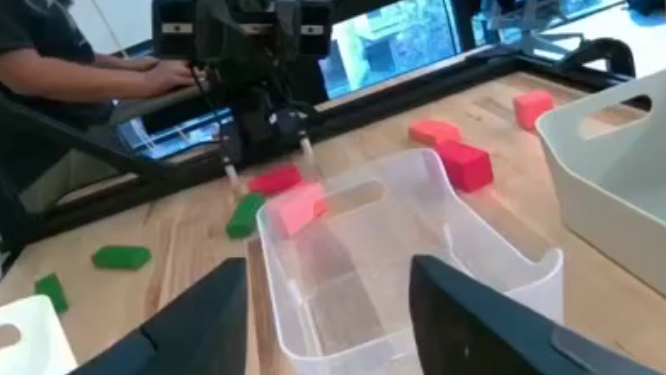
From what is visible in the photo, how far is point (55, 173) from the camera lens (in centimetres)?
79.0

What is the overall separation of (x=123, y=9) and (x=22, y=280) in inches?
97.81

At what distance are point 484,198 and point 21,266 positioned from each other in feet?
1.828

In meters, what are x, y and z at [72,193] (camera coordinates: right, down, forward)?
(-0.405, 0.009, 0.821)

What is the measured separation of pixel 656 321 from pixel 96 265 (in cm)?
52.6

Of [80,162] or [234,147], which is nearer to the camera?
[234,147]

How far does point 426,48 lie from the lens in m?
2.929

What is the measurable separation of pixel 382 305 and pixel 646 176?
227mm

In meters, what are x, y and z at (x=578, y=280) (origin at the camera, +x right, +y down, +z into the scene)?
(0.155, 0.059, 0.366)

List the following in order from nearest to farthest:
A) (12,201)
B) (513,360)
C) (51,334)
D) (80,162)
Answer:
1. (513,360)
2. (51,334)
3. (12,201)
4. (80,162)

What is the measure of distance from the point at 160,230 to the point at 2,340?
0.755 feet

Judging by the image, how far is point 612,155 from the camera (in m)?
0.432

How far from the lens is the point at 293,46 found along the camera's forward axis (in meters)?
0.578

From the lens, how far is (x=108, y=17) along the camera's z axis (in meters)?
2.772

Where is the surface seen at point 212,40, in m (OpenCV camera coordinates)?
(-0.124, -0.151, 0.553)

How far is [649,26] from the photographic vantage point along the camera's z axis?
3.199m

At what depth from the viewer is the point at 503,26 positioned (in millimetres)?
3055

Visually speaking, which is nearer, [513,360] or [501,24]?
[513,360]

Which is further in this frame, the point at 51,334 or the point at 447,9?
the point at 447,9

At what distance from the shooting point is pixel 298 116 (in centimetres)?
75.1

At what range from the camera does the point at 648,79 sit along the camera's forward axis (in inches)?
16.49

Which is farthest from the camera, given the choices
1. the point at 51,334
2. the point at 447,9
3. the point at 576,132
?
the point at 447,9

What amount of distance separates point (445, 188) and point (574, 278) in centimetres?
10.2
